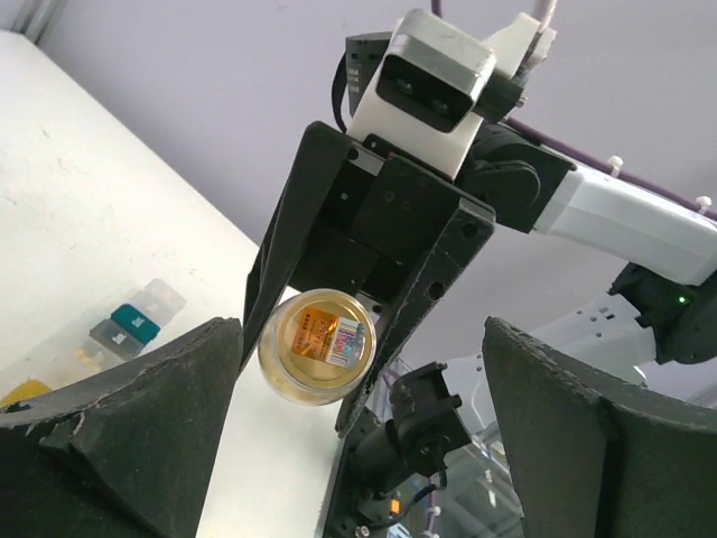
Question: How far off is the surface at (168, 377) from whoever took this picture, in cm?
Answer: 9.6cm.

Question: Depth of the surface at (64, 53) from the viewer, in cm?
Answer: 69.2cm.

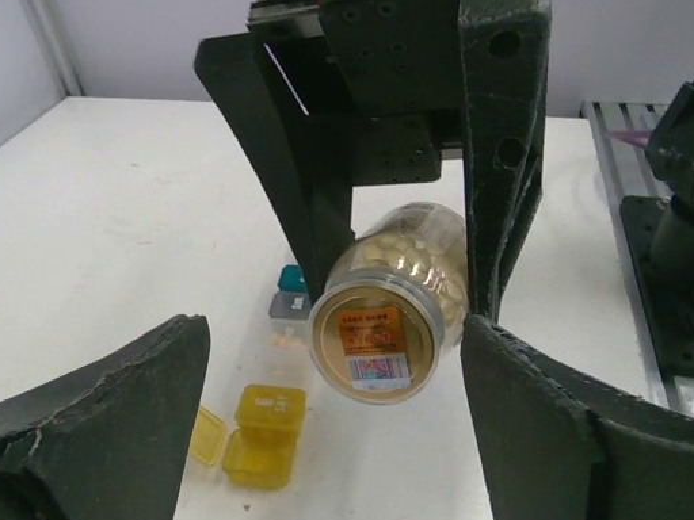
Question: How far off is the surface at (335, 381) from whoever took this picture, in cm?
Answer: 16.2cm.

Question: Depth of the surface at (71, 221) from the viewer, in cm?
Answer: 52.2cm.

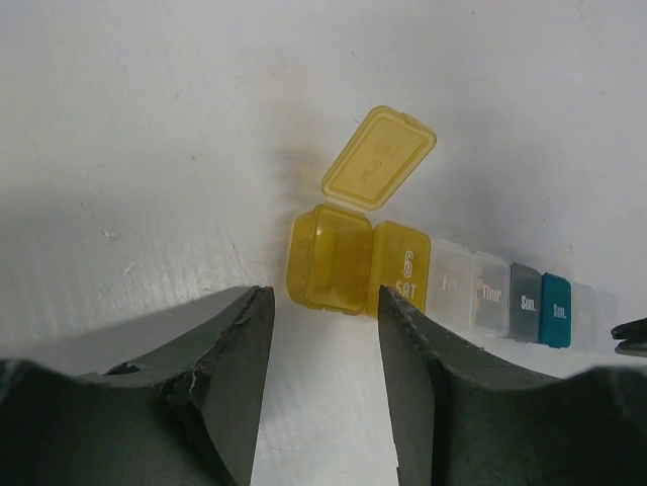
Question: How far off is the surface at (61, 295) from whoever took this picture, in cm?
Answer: 12.2cm.

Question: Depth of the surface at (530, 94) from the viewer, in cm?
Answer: 27.2cm.

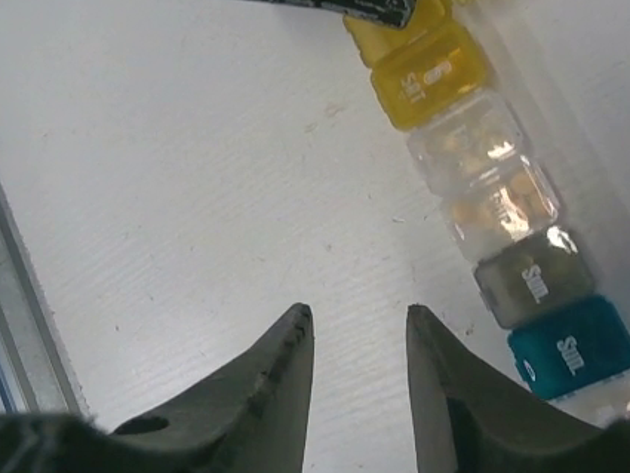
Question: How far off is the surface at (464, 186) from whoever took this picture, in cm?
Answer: 23.6cm.

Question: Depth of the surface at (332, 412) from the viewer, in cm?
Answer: 26.4cm.

